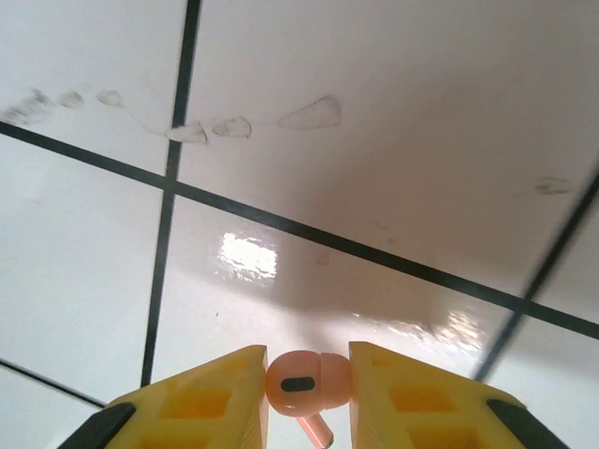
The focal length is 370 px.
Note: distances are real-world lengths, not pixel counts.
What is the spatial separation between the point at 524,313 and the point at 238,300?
78mm

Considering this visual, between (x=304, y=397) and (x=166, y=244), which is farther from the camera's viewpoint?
(x=166, y=244)

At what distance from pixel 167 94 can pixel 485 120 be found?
7.8 cm

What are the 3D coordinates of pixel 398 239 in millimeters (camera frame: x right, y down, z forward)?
(25, 3, 95)

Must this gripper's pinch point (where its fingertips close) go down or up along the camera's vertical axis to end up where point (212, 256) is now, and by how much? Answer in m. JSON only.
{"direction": "up", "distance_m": 0.026}

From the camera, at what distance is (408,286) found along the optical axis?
3.87 inches

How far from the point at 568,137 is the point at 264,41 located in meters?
0.07

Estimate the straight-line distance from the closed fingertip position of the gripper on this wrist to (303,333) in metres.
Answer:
0.02

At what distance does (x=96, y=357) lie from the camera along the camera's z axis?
0.14m

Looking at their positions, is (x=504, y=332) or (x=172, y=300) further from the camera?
(x=172, y=300)

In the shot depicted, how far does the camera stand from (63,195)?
115 mm

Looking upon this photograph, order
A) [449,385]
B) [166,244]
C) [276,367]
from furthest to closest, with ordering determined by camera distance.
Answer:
[166,244] → [276,367] → [449,385]

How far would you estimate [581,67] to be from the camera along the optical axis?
0.07 metres

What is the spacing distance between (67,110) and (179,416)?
89mm

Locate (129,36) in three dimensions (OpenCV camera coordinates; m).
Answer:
(-0.043, -0.049, 0.093)

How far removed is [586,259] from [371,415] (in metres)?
0.07

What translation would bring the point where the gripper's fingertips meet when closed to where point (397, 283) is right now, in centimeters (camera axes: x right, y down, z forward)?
(2.4, -2.0, 0.6)

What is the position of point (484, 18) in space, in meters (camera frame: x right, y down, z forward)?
(0.038, -0.043, 0.075)

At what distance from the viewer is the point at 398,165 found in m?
0.09

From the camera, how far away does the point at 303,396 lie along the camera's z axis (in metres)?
0.09

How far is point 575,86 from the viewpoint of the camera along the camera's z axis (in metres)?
0.07

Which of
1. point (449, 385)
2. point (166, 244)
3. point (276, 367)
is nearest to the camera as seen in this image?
point (449, 385)

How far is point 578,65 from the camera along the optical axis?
74 millimetres

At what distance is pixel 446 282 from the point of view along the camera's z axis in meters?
0.10

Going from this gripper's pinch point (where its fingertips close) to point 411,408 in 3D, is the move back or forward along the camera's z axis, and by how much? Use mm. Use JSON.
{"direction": "back", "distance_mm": 22}

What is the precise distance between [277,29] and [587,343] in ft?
0.35
